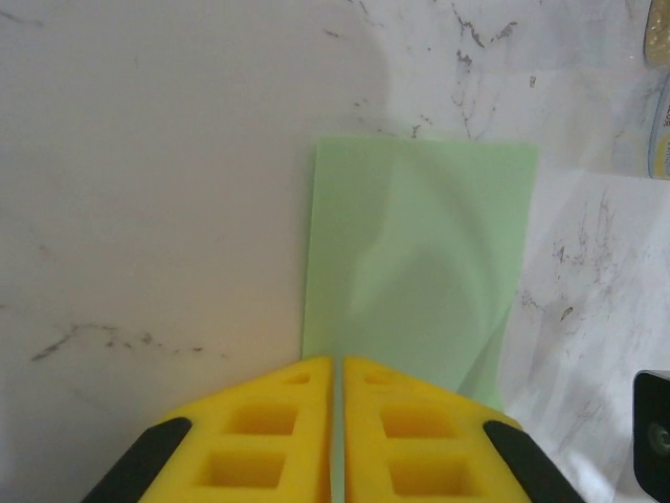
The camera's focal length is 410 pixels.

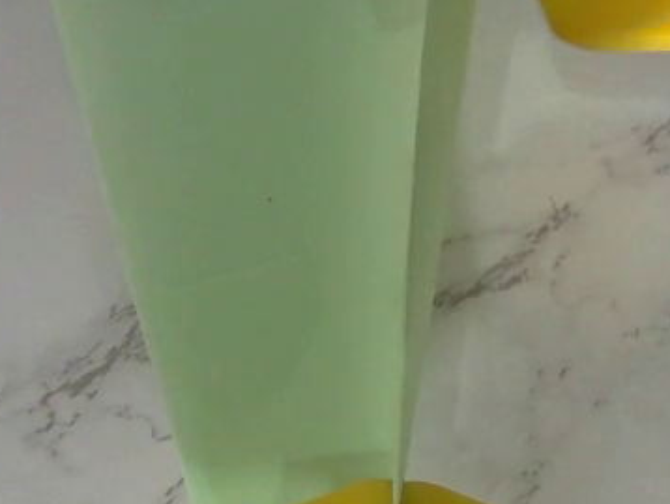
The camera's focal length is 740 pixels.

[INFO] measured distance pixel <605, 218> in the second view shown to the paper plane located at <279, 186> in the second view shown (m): 0.05
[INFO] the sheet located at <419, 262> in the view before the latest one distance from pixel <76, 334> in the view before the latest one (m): 0.08
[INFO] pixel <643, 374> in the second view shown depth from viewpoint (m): 0.11
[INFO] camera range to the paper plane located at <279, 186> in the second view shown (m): 0.12
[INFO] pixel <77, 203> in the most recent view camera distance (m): 0.12
